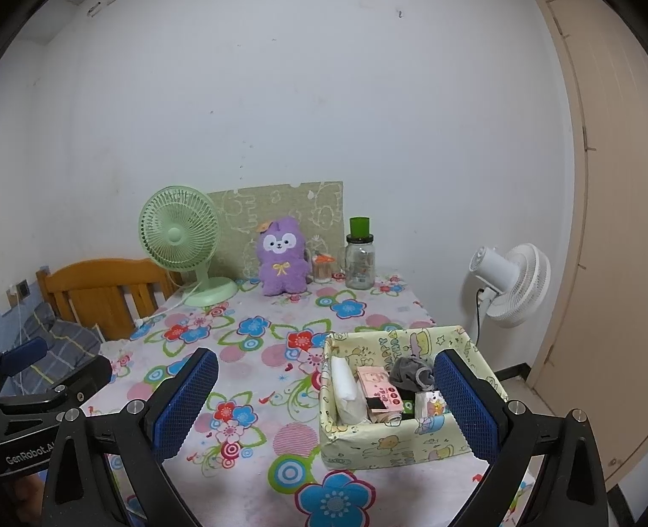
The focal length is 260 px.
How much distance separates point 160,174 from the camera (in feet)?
2.28

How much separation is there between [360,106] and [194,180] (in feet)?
1.80

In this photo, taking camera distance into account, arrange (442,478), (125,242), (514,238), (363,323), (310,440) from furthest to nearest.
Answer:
(514,238) > (125,242) > (363,323) > (310,440) > (442,478)

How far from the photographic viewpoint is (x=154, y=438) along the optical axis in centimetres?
5.3

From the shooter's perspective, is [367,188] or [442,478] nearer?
[442,478]

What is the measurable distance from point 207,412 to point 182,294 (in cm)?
50.0

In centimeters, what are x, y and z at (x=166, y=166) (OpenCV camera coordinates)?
(-50.5, -31.9, 68.9)

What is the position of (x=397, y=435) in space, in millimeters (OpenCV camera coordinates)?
(66, 152, 189)

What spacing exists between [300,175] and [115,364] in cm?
68.9

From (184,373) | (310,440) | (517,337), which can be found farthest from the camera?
(517,337)

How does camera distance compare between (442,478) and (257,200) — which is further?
(257,200)

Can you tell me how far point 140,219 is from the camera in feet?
1.70

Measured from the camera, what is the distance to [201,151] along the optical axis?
68.8cm

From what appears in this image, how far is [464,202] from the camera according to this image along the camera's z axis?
2.538 ft

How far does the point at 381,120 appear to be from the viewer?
688 millimetres

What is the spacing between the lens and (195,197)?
538 mm

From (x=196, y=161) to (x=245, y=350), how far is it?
58.8 cm

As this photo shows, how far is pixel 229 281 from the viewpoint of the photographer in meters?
0.74

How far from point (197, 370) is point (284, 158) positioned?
0.72 m

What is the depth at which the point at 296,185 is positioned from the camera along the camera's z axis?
2.442 ft

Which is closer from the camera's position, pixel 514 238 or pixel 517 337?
pixel 514 238

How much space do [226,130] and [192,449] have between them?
30.79 inches

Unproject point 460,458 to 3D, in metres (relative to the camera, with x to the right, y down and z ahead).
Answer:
(0.164, 0.230, 0.215)
